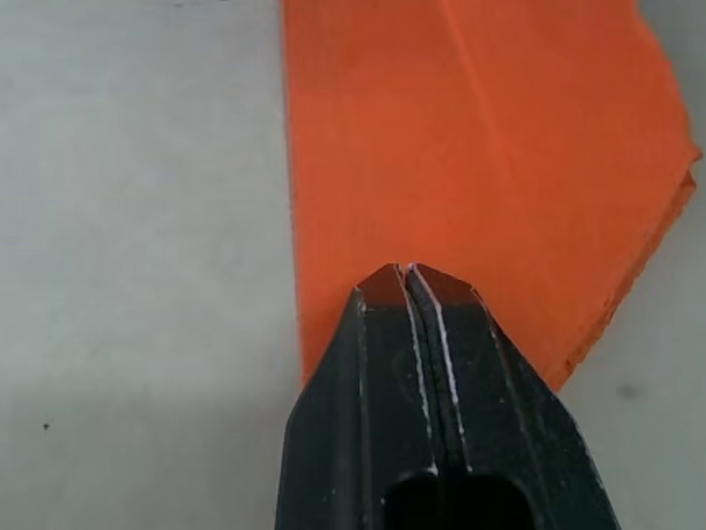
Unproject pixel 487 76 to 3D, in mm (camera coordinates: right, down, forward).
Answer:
(26, -37, 124)

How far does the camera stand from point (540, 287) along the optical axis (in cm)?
10.1

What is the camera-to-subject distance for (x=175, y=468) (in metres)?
0.088

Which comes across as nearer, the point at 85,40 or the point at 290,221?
the point at 290,221

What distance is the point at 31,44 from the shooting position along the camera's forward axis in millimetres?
130

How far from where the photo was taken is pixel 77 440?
0.295 feet

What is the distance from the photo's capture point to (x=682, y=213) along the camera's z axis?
106 mm

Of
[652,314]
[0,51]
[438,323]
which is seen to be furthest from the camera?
[0,51]

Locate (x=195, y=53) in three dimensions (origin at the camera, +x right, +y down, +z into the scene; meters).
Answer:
(-0.032, -0.043, 0.128)

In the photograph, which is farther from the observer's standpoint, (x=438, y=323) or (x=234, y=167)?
(x=234, y=167)

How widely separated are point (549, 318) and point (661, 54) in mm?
61

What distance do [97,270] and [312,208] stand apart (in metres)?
0.037

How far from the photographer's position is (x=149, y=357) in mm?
96

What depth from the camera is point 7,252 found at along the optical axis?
0.345ft

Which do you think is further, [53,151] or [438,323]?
[53,151]

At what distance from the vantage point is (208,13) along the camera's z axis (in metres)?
0.134

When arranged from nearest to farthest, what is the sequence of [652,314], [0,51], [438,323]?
[438,323]
[652,314]
[0,51]

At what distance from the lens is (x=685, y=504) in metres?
0.087

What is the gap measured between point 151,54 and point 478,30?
2.63 inches

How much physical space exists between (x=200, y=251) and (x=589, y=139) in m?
0.071

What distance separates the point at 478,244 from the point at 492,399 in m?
0.044

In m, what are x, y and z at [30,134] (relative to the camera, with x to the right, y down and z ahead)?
(-0.060, -0.024, 0.118)
